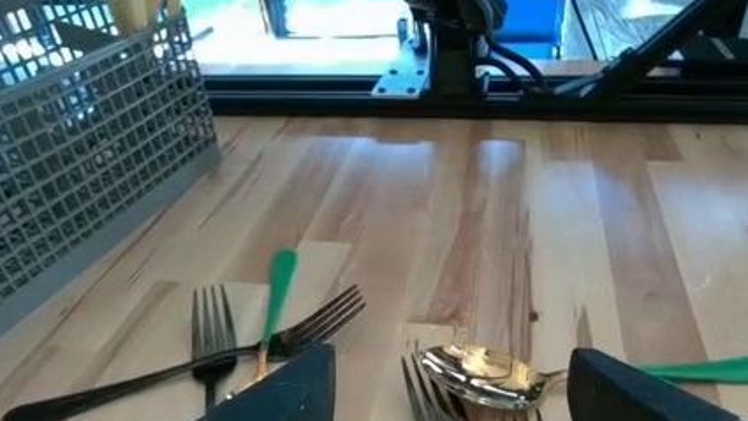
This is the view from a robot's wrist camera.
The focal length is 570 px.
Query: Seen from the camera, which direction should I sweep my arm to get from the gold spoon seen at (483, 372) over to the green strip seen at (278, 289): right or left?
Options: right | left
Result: left
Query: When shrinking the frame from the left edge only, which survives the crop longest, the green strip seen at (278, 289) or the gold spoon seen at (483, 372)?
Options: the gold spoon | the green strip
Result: the gold spoon
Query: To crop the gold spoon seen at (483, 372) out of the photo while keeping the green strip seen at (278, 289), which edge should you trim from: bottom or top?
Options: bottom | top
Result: bottom
